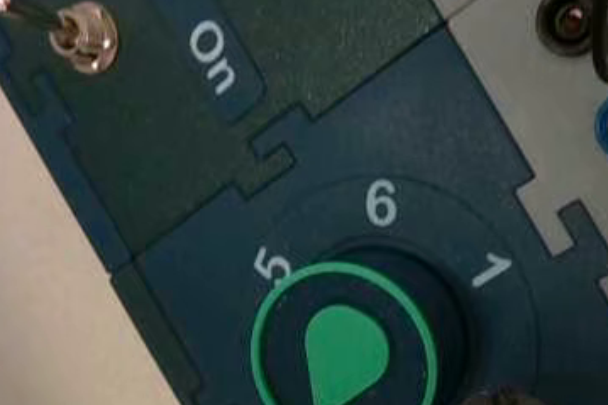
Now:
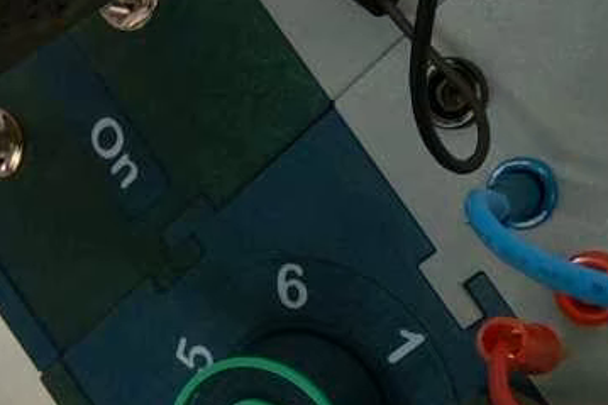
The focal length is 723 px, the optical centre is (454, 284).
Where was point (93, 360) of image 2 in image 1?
[166, 264]
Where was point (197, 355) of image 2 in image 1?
[276, 266]
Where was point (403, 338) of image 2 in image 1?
[490, 262]
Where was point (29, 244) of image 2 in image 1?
[111, 144]
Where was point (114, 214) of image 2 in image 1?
[204, 118]
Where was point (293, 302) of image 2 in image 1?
[381, 219]
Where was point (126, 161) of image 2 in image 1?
[223, 66]
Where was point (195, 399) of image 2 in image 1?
[283, 301]
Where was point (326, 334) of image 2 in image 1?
[411, 253]
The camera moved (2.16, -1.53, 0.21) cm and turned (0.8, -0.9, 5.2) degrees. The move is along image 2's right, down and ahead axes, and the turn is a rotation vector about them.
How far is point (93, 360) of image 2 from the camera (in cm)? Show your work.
Same point in image 1: (166, 264)
Lens distortion: small
Corrected for the turn = (166, 264) rotated by (-0.8, 0.9, -5.2) degrees = (179, 300)
Disparity in x = 179 - 93 = 86 px
Pixels from centre = 179 - 454 = -275 px
Depth = (focal length * move right - pixels from centre * move ahead) / disparity = (723 * 2.16 - (-275) * 0.21) / 86 = (1561.68 - (-57.75)) / 86 = 1619.43 / 86 = 18.8 cm
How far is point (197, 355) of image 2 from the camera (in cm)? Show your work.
Same point in image 1: (276, 266)
Lens distortion: small
Corrected for the turn = (276, 266) rotated by (-0.8, 0.9, -5.2) degrees = (288, 292)
Disparity in x = 288 - 197 = 91 px
Pixels from centre = 288 - 454 = -166 px
Depth = (focal length * move right - pixels from centre * move ahead) / disparity = (723 * 2.16 - (-166) * 0.21) / 91 = (1561.68 - (-34.86)) / 91 = 1596.54 / 91 = 17.5 cm
